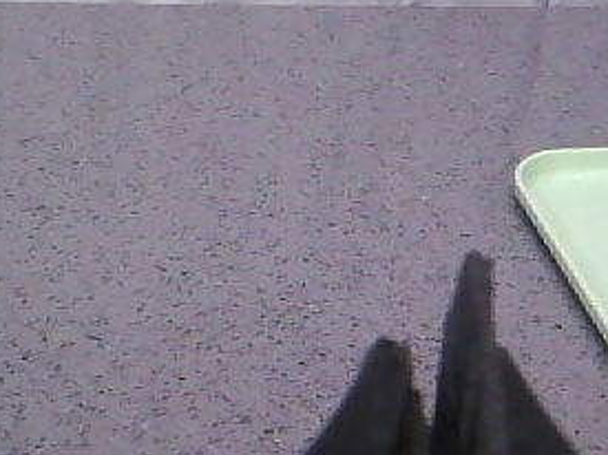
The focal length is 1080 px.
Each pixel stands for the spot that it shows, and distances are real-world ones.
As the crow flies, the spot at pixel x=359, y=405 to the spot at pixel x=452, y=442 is 1.0 cm.
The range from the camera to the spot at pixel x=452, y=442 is 10.9 cm.
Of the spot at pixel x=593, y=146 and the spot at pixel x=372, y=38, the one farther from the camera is the spot at pixel x=372, y=38.
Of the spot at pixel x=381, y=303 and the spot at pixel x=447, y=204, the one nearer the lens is the spot at pixel x=381, y=303.
